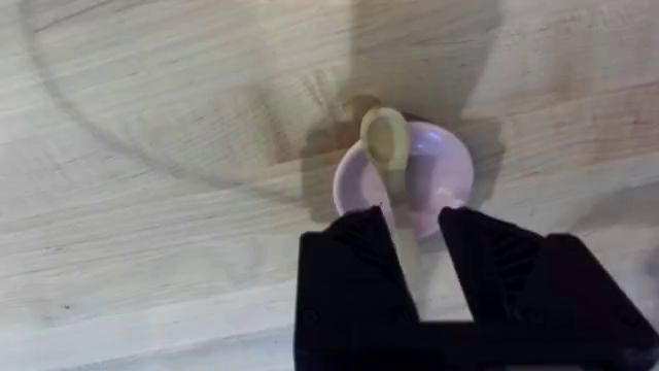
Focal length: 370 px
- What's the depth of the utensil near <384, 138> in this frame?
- About 19.1 cm.
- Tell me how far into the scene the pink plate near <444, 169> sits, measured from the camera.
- About 21.2 cm.
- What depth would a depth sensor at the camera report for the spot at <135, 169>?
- About 21.1 cm.
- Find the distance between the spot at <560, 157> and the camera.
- About 22.1 cm.
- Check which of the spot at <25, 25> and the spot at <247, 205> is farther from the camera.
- The spot at <247, 205>.
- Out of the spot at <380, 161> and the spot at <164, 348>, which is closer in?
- The spot at <380, 161>.
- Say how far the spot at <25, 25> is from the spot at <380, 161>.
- About 17.7 cm.
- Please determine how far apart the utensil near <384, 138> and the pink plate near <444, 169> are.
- About 4.5 cm.
